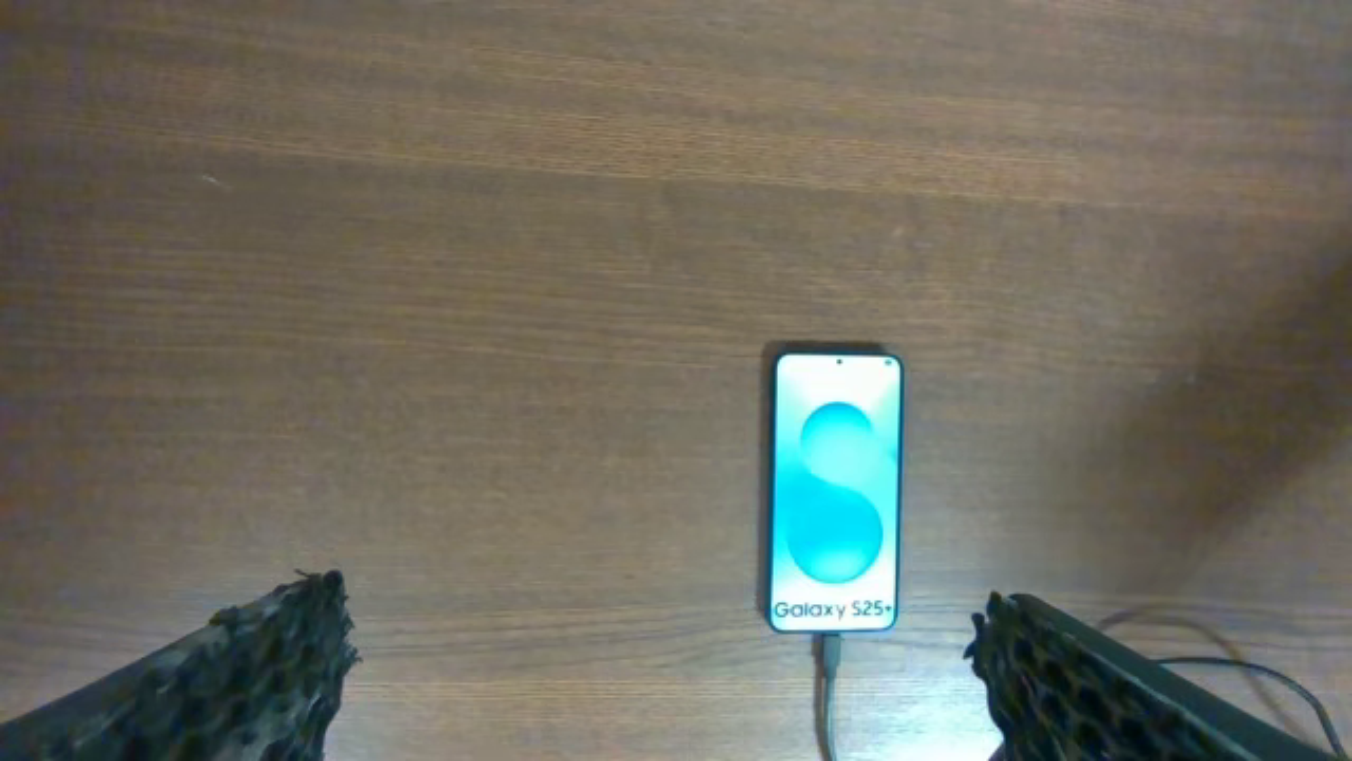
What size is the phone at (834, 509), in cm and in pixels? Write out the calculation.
Real size ≈ 16.0 cm
Endpoints: (832, 632), (838, 350)
Size in pixels = √((838 - 832)² + (632 - 350)²) = 282 px
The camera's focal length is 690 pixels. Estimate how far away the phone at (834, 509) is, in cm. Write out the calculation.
Distance = focal length × real size / size in pixels = 690 × 16.0 / 282 = 39.1 cm
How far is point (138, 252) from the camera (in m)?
0.36
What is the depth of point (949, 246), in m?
0.41
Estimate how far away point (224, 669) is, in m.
0.07
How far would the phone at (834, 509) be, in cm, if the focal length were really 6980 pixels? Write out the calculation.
Distance = focal length × real size / size in pixels = 6980 × 16.0 / 282 = 396.0 cm
